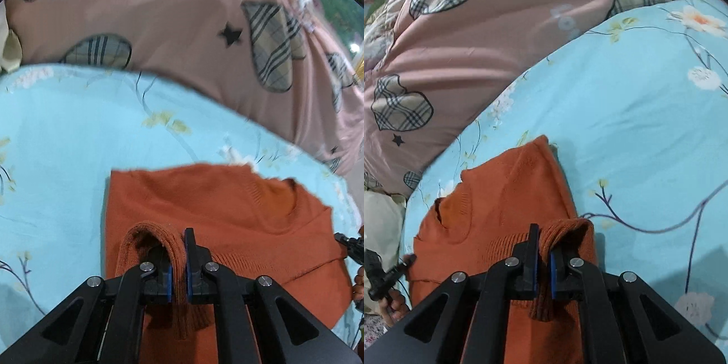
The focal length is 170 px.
Prompt: Is the ribbed hem near <564, 226> more distant from the camera than 6 cm? True or false?
Response: True

Prompt: Between the surface at <429, 198> and the sweater near <502, 201>, which is at greater depth?
Response: surface at <429, 198>

Prompt: What's the depth of the surface at <587, 69> in this frame? [centimetres] Number only.
Response: 17.3

Prompt: The surface at <632, 141> is how far from the camera? [centimetres] Number only.
Response: 11.7

Prompt: What's the range from the camera to the surface at <599, 177>? [centimetres] Number only.
Response: 12.7

Prompt: How far is the ribbed hem near <564, 226> to the sweater near <502, 201>? [centimetres] Number only.
Response: 9.1

